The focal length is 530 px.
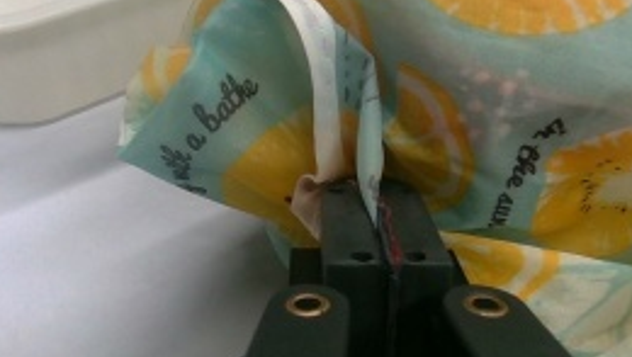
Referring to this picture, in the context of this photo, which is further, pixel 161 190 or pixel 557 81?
pixel 161 190

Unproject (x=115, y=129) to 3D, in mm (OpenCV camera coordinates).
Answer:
(-57, -14, 151)

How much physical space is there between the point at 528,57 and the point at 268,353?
6.3cm

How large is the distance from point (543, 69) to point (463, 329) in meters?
0.05

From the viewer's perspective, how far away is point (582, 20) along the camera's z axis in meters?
0.09

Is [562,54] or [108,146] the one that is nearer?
[562,54]

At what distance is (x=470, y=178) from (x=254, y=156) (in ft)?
0.13

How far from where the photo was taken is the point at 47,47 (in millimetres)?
126

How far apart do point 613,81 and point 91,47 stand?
11.8cm

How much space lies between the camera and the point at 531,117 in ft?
0.30

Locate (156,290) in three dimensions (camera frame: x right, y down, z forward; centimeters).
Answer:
(-3.9, 2.7, 12.7)

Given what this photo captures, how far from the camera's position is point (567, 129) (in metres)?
0.09

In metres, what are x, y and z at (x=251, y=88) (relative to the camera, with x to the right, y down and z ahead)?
(-0.011, -0.015, 0.088)

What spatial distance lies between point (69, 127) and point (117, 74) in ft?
0.07

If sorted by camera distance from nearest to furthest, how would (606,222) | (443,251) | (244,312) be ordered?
(443,251) → (606,222) → (244,312)

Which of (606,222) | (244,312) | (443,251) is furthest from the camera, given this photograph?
(244,312)

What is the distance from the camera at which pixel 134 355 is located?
11.8cm

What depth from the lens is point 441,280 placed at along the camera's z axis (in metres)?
0.08

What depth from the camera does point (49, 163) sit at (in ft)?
0.46

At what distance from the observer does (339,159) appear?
9.3 cm

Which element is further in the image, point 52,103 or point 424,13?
point 52,103

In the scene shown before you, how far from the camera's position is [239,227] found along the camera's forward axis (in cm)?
14.1

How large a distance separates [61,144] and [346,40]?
98mm
